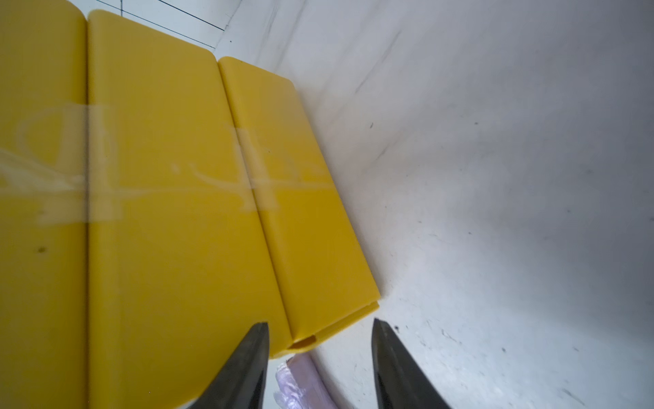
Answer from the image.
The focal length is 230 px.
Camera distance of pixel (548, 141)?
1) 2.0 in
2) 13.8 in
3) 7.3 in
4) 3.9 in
4)

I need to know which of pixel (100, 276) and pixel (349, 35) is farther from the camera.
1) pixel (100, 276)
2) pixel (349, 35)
2)

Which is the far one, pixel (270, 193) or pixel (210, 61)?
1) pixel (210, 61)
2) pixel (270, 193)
1)

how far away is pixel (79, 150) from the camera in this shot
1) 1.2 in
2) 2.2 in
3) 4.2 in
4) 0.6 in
3)

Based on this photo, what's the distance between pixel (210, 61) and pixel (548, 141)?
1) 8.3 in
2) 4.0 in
1)

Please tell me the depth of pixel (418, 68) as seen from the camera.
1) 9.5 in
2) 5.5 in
2)

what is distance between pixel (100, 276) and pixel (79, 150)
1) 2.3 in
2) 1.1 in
1)

